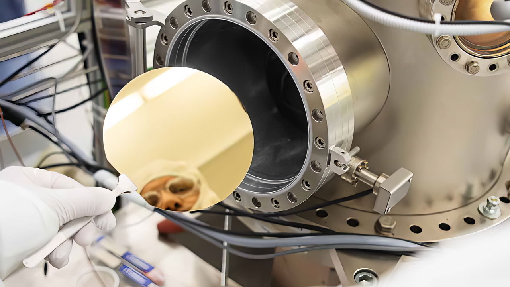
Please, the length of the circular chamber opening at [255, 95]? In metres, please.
Best guess, 0.160 metres.

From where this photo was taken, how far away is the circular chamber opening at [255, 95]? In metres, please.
Estimated at 0.494 metres.

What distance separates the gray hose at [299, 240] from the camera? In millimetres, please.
Approximately 476 millimetres.

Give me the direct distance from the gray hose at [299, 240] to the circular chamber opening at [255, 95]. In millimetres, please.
The distance is about 123 millimetres.

